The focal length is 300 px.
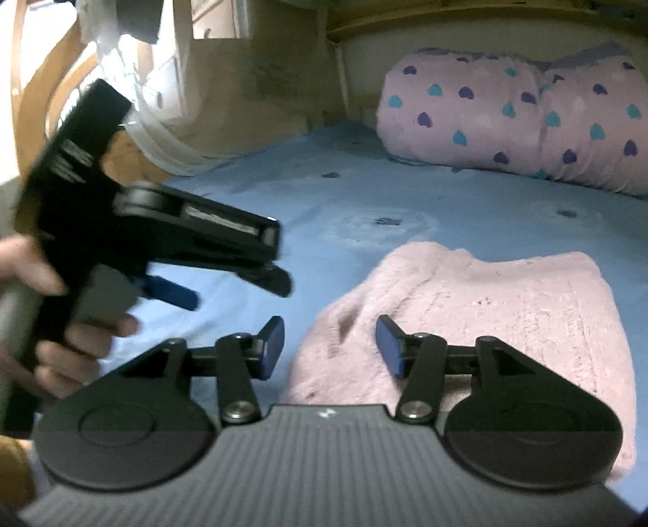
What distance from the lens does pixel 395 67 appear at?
0.778m

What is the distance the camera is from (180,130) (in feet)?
2.904

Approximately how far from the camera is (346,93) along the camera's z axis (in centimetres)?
150.3

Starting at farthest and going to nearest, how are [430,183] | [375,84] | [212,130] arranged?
1. [375,84]
2. [212,130]
3. [430,183]

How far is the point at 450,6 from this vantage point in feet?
2.843

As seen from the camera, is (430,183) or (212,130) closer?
(430,183)

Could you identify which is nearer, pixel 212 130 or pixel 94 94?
pixel 94 94

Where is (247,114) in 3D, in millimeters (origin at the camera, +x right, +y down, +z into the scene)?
(-325, -545, 1096)

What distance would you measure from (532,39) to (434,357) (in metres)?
1.400

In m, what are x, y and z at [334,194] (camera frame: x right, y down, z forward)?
(0.012, -0.119, 0.636)

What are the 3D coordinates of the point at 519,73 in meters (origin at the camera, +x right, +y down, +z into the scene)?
(0.511, -0.473, 0.580)

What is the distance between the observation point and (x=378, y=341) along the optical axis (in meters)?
0.127

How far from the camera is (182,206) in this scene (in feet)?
0.431

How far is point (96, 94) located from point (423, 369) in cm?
18.6

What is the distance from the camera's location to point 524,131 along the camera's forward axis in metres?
0.578

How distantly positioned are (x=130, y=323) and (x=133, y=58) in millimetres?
1134

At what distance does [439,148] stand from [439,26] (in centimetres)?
80.6

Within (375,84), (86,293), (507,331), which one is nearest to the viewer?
(86,293)

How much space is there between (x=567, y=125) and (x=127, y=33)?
1.339 m

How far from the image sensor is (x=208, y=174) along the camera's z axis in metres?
0.988

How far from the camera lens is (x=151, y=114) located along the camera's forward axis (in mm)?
795

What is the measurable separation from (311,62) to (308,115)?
0.279 m

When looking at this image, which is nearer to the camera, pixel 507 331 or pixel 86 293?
pixel 86 293
